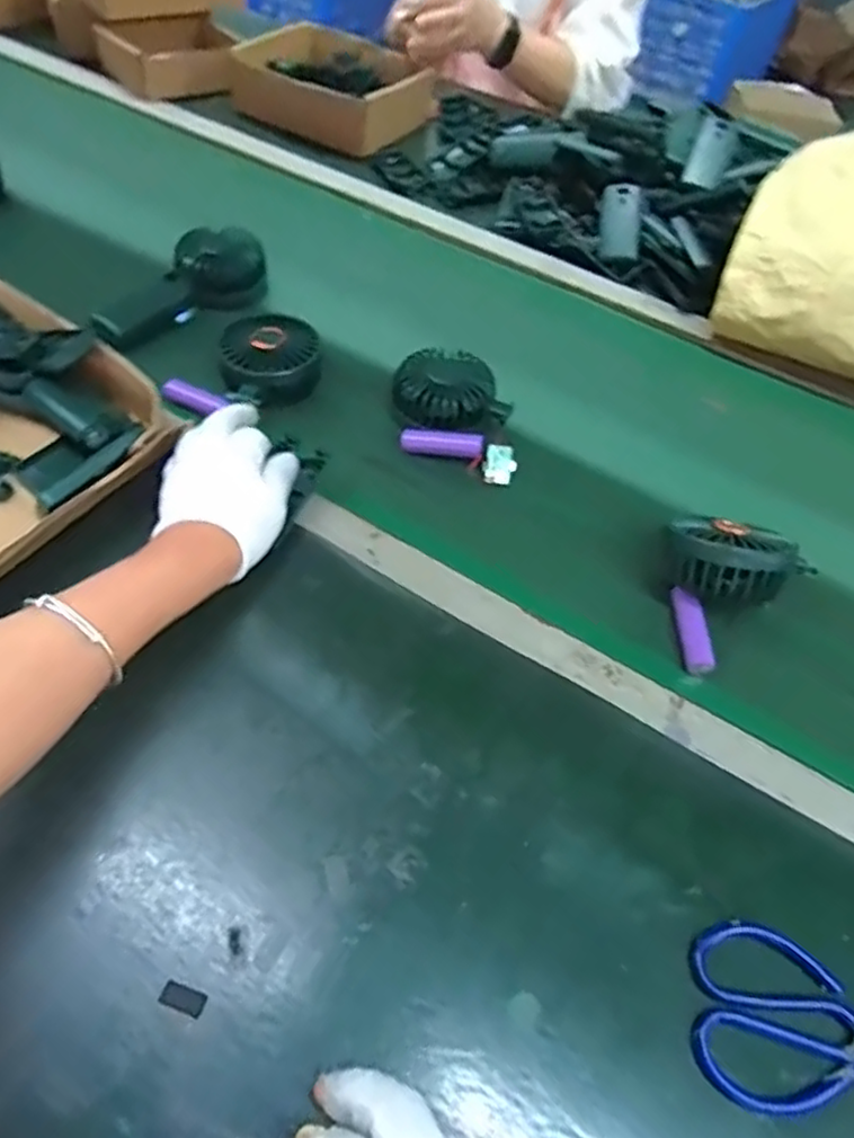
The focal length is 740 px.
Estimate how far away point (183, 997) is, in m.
0.360
